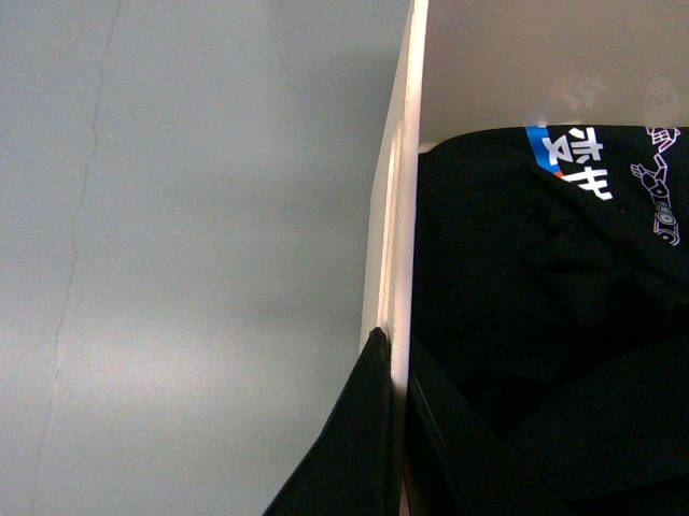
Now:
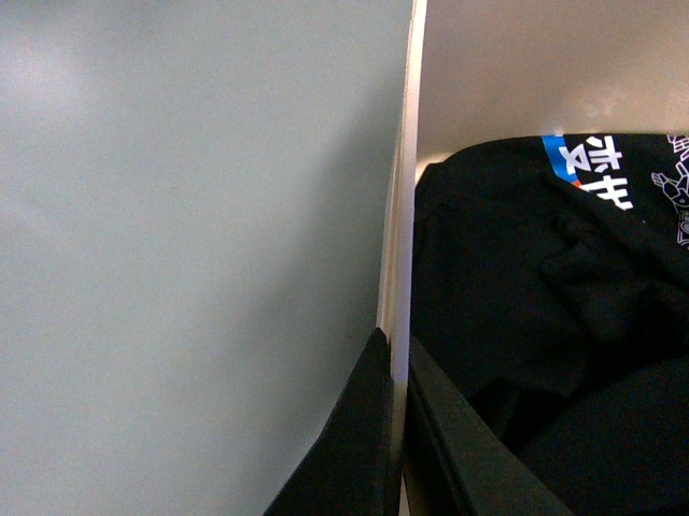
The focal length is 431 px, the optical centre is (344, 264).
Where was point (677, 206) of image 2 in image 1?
moved
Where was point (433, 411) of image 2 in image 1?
on the gripper
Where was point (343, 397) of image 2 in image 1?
on the gripper
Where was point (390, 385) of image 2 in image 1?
on the gripper
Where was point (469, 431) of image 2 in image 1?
on the gripper
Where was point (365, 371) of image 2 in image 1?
on the gripper
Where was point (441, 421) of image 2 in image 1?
on the gripper
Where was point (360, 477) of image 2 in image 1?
on the gripper
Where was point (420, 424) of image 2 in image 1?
on the gripper
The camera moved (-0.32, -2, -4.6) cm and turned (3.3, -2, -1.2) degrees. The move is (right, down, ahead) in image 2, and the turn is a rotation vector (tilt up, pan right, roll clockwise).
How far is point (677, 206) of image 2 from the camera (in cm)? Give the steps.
Match in image 1: it moved, so can't triangulate
Estimated depth ≈ 26.1 cm
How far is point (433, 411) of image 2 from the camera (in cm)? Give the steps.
Match in image 1: it moves with the camera, so can't triangulate
Estimated depth ≈ 7.2 cm
